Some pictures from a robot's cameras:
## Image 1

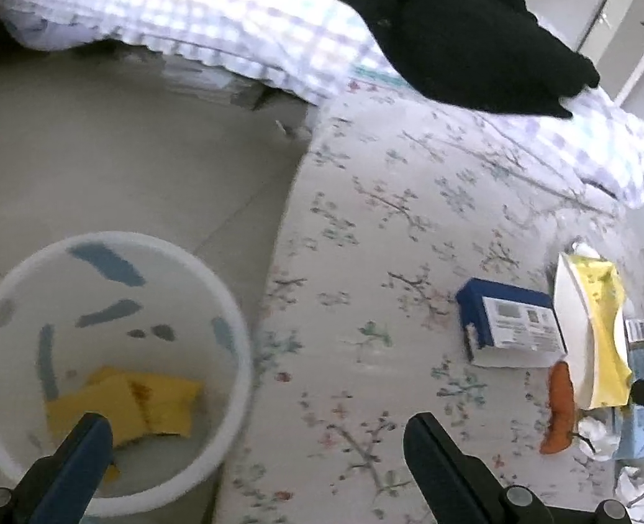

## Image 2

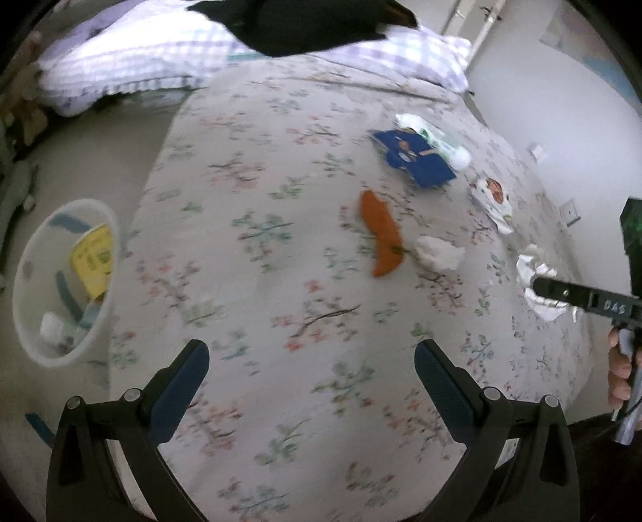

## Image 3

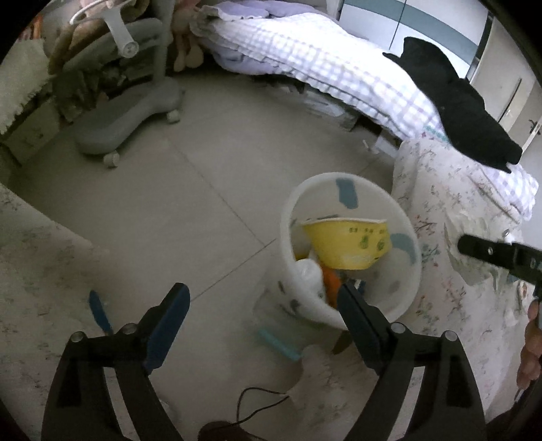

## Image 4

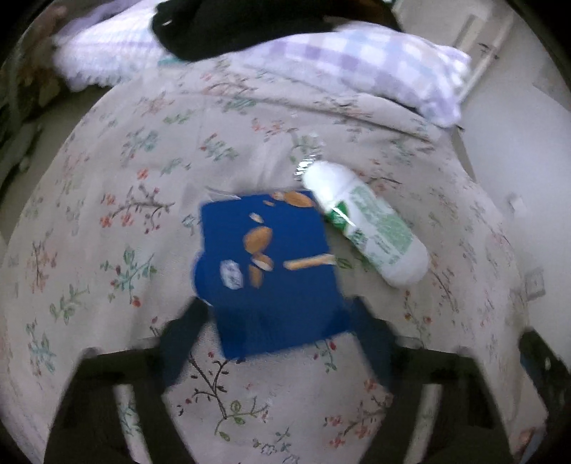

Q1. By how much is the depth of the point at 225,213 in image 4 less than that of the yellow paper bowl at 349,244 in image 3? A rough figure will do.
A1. 13 centimetres

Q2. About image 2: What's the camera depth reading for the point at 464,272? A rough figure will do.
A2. 21 centimetres

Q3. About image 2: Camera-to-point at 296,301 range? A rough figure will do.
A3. 17 centimetres

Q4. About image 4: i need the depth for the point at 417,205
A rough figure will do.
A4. 19 centimetres

